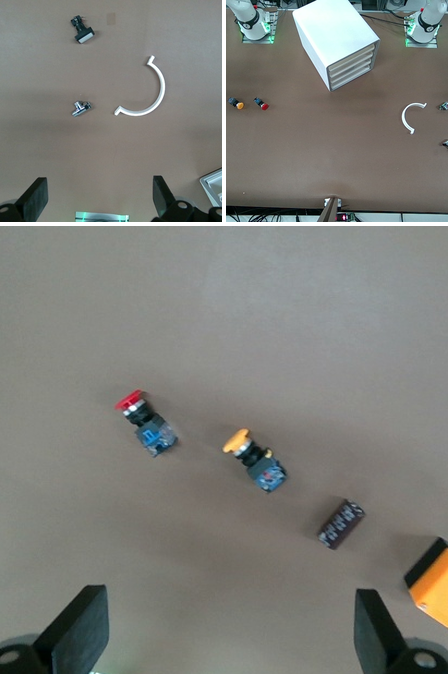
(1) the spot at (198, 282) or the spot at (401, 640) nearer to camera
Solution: the spot at (401, 640)
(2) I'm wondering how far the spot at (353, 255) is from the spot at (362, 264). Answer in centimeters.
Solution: 1.5 centimetres
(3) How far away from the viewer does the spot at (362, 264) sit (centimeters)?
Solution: 46.1 centimetres
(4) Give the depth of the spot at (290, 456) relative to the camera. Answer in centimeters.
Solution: 52.9 centimetres
